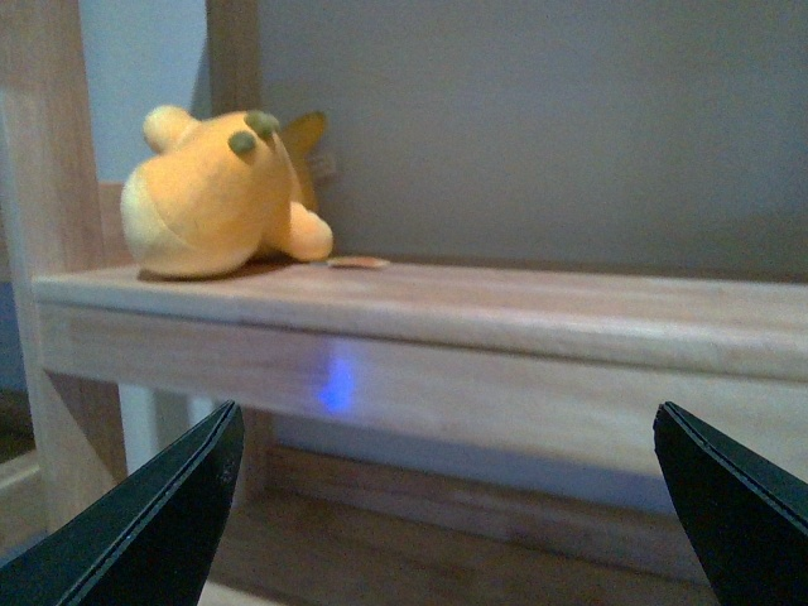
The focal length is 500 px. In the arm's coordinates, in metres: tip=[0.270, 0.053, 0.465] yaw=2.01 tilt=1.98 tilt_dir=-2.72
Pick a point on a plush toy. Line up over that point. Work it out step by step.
Plush toy: at (222, 198)
Where the gripper would land: below the image
Offset right in the image ≈ -0.137 m
Offset up in the image ≈ 0.274 m
Image right, in the arm's axes = (cos(yaw), sin(yaw)) = (cos(2.01), sin(2.01)) = (-0.425, 0.905)
Image up, in the arm's axes = (-sin(yaw), cos(yaw)) = (-0.905, -0.425)
Move = offset right · image right + offset up · image up = -0.137 · (-0.425, 0.905) + 0.274 · (-0.905, -0.425) = (-0.190, -0.240) m
Goal = tip + move = (0.270, 0.053) + (-0.190, -0.240) = (0.080, -0.187) m
Distance to move = √((-0.190)² + (-0.240)²) = 0.306 m
Lined up already (within 0.02 m)? 0.306 ≥ 0.02, so no
